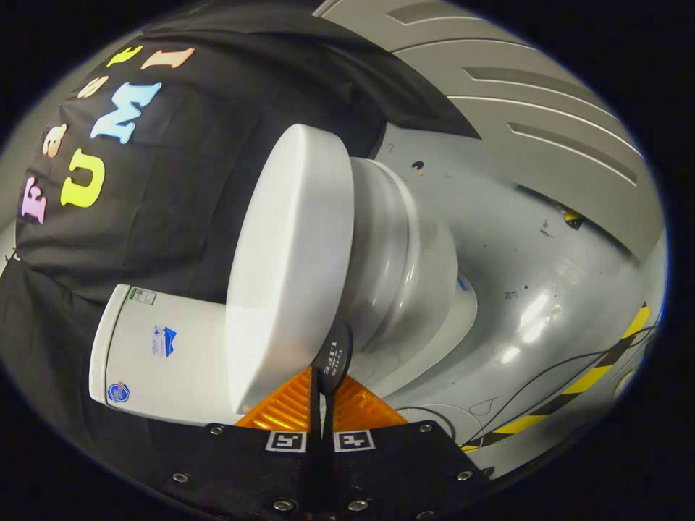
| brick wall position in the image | Not found |
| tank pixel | x=159, y=354 |
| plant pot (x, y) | Plant pot not visible |
